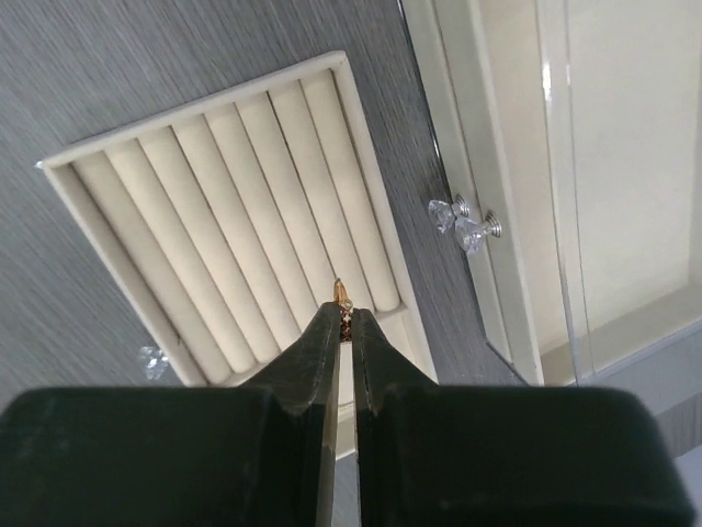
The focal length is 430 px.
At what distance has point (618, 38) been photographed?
0.634 ft

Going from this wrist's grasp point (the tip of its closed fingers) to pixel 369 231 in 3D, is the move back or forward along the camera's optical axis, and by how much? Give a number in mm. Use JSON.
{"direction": "forward", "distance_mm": 83}

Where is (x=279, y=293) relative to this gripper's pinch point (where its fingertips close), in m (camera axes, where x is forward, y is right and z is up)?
(0.086, -0.037, 0.001)

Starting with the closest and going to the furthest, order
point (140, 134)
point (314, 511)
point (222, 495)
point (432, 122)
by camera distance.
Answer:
1. point (222, 495)
2. point (314, 511)
3. point (140, 134)
4. point (432, 122)

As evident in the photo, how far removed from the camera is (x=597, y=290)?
25.7cm

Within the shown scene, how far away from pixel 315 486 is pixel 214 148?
0.166 m

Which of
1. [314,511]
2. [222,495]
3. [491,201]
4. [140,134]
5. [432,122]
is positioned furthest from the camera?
[432,122]

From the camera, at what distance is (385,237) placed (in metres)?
0.234

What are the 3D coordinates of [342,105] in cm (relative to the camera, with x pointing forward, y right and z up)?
(19.9, -0.5, 7.3)

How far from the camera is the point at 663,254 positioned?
258 mm

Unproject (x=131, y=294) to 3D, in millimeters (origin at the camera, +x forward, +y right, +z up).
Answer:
(199, -103, -15)

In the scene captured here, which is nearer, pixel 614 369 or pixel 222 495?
pixel 222 495

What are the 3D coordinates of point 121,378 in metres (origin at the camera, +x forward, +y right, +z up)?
(0.247, -0.134, -0.067)

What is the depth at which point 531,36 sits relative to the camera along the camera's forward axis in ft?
0.597

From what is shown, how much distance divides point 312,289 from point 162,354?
0.296 ft

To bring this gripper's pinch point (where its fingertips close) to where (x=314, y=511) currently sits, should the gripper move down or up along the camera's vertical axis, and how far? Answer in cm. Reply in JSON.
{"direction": "down", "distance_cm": 2.3}

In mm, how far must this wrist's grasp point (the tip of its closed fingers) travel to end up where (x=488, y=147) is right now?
95

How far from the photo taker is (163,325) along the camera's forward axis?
0.718 ft

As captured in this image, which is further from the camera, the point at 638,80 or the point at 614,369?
the point at 614,369

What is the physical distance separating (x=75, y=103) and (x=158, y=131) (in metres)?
0.043

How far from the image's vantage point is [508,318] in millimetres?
246

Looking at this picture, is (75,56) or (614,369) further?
(614,369)

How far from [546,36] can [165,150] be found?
0.174 m

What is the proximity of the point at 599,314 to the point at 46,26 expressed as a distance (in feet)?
1.052

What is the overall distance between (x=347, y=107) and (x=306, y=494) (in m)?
0.171

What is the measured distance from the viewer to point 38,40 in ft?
0.573

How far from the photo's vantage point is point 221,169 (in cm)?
19.9
